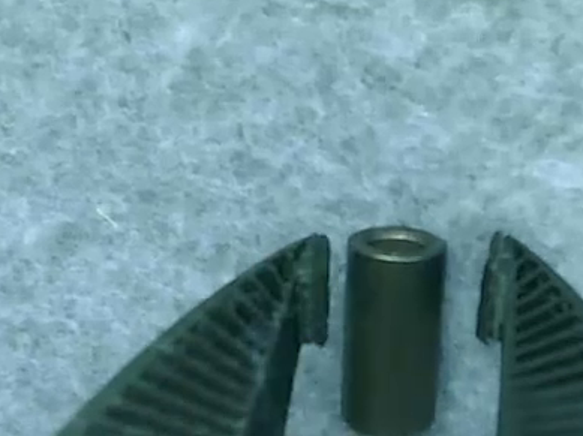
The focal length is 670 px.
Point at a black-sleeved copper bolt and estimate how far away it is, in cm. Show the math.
Pixel: (394, 264)
Edges: (345, 330), (441, 335)
Apparent span = √((441 - 345)² + (335 - 330)²) = 96 px
True span ≈ 1.7 cm
Distance from the camera = focal length · true span / apparent span = 670 · 1.7 / 96 = 11.9 cm
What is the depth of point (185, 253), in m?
0.142
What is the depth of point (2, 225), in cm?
15.5
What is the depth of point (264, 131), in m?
0.132
